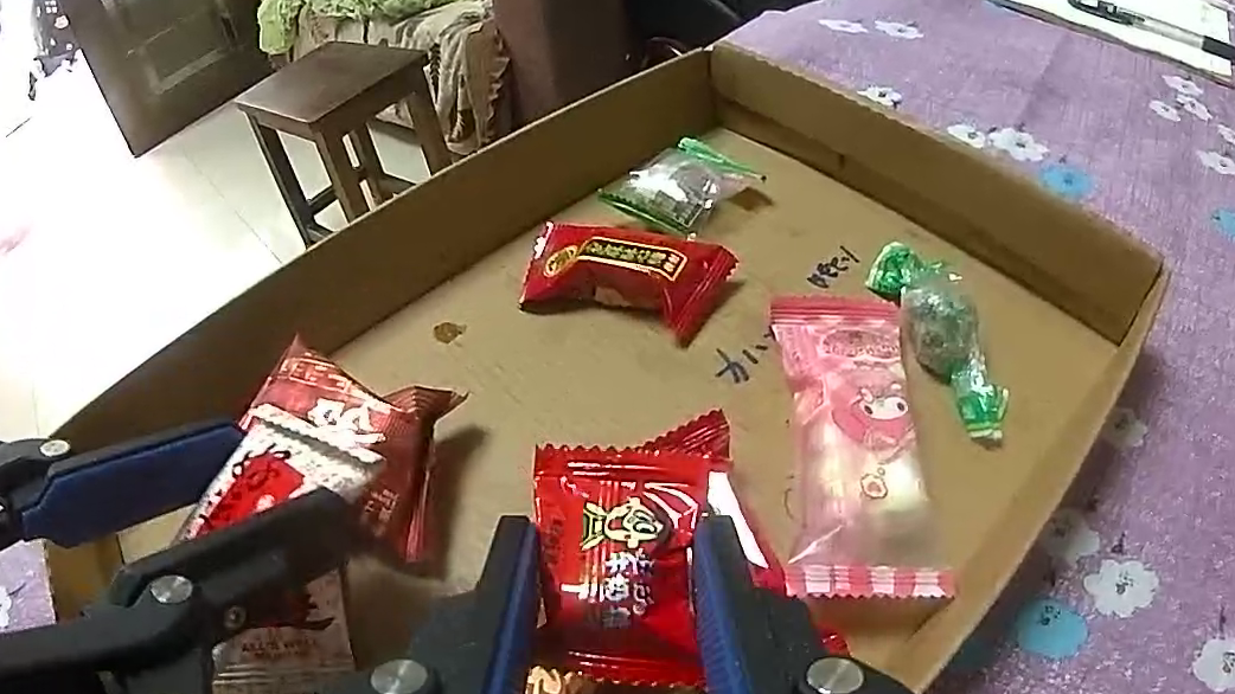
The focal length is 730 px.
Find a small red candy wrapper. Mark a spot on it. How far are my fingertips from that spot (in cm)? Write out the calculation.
Where the fingertips would meet: pixel (623, 546), depth ≈ 12.9 cm
Small red candy wrapper: pixel (618, 268), depth ≈ 22.1 cm
Forward = object depth - fingertip depth = 22.1 - 12.9 = 9.2 cm
Right of the fingertips ≈ -0.1 cm
Down from the fingertips ≈ -6.0 cm
Total distance = sqrt(forward^2 + right^2 + down^2) = sqrt(9.2^2 + (-0.1)^2 + (-6.0)^2) = 11.0 cm
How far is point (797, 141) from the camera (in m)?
0.277
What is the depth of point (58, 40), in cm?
333.5
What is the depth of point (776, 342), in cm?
20.6
